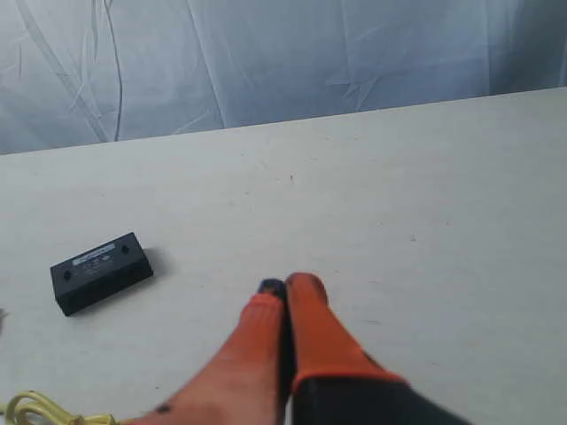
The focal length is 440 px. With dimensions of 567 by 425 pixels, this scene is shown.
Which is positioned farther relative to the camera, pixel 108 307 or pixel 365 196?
pixel 365 196

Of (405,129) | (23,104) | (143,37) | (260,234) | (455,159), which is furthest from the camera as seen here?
(23,104)

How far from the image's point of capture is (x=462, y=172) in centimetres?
49.2

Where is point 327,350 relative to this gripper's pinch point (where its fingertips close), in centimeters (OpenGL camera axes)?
(0.7, 0.5, 4.0)

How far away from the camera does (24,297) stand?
1.417ft

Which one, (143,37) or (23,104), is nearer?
(143,37)

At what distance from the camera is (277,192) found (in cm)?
52.0

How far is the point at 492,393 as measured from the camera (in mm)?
279

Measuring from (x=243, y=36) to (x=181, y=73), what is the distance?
137mm

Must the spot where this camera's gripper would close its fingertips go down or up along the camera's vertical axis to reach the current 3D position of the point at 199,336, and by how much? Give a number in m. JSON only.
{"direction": "down", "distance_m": 0.082}

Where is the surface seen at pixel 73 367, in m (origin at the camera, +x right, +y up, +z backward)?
(-0.164, -0.137, -0.347)

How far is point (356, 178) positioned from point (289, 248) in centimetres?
14.0

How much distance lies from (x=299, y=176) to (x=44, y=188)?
14.79 inches

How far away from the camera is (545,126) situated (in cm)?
54.6

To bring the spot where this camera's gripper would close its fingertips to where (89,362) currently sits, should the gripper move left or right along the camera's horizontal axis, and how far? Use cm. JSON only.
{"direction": "left", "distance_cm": 15.5}

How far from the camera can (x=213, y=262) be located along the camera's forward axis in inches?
16.88

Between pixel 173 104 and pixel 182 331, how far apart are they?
1.840 feet

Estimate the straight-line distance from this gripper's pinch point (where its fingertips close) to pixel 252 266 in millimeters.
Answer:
298

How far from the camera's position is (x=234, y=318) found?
1.192 ft

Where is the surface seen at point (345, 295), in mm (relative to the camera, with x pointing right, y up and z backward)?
(53, -85, -367)

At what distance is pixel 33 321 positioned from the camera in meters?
0.399

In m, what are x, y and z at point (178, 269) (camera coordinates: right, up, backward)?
(-0.102, -0.074, -0.428)

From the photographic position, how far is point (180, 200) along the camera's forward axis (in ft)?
1.778

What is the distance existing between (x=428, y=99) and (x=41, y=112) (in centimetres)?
74.3

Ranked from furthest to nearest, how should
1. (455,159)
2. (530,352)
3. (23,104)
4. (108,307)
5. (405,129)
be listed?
(23,104) → (405,129) → (455,159) → (108,307) → (530,352)

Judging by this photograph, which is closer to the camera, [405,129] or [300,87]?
[405,129]

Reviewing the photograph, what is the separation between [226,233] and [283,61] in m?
0.399
